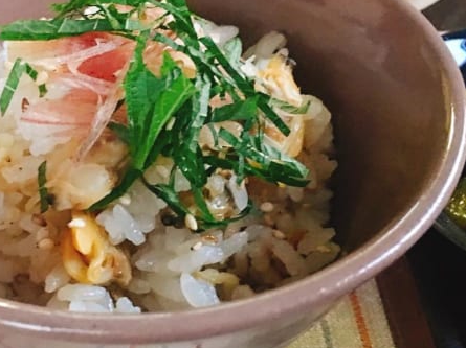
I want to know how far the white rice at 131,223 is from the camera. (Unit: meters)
approx. 0.236 m
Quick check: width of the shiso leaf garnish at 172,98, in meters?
approx. 0.058 m
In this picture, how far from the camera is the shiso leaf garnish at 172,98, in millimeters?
approx. 230 mm
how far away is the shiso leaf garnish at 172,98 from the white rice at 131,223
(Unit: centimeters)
approx. 2.6 cm
